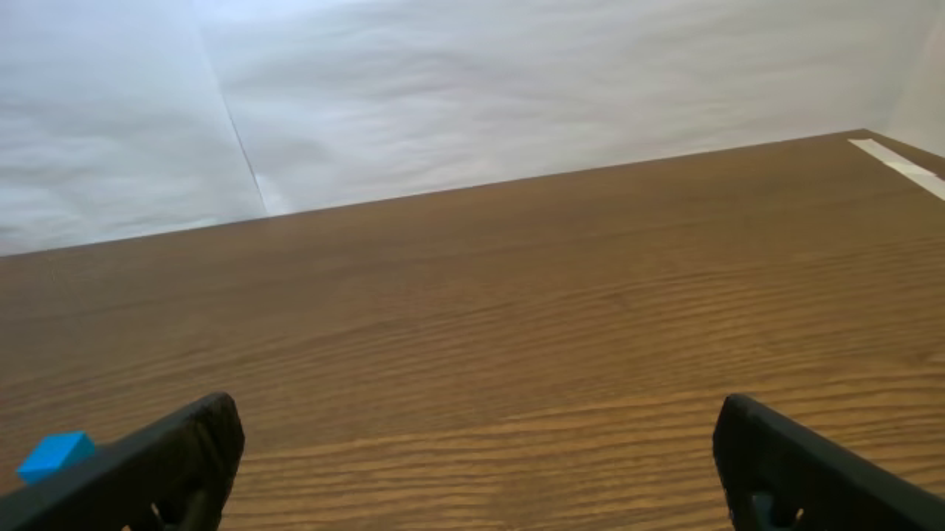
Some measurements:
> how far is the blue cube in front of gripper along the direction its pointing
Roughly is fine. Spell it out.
Fourteen centimetres
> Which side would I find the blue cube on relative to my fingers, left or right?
Left
